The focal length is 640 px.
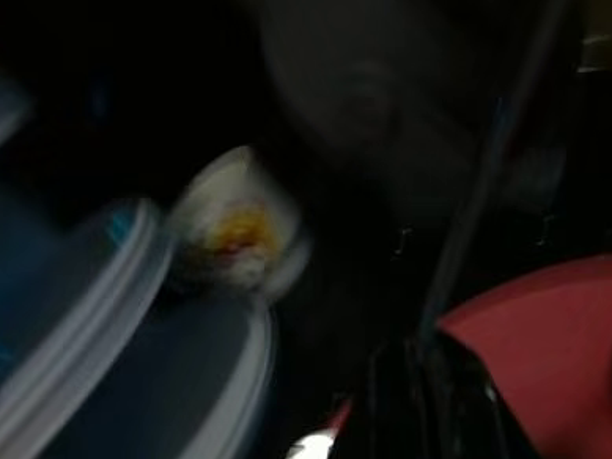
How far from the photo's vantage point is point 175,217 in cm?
47.7

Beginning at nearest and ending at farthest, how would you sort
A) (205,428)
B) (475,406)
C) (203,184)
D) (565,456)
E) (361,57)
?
(475,406) < (565,456) < (361,57) < (205,428) < (203,184)

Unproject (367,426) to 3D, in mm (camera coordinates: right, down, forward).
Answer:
(8, 26, 82)

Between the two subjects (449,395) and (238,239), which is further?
(238,239)

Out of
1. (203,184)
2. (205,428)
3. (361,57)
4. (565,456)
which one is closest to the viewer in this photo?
(565,456)

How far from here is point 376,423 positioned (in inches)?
3.23

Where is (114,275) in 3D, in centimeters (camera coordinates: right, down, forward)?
(-9.9, 2.4, 33.9)

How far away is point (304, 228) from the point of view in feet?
1.505

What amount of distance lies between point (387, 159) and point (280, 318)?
16.4 centimetres

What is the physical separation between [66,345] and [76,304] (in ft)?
0.124

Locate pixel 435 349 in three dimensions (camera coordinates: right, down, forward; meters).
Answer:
(0.020, 0.018, 0.095)

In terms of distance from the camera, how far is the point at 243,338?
419 millimetres

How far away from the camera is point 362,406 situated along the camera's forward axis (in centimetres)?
8.7

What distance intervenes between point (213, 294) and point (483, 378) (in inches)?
15.56

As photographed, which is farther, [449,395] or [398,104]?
[398,104]

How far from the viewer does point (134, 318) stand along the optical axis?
0.331 meters

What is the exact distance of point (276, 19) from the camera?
13.29 inches

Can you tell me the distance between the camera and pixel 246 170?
45.0 cm

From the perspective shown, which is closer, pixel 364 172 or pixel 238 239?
pixel 364 172

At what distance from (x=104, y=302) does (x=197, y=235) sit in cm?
11.8

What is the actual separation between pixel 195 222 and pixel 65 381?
0.540 feet

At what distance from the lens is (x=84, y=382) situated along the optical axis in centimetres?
30.6

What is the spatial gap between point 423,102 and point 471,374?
0.743 feet
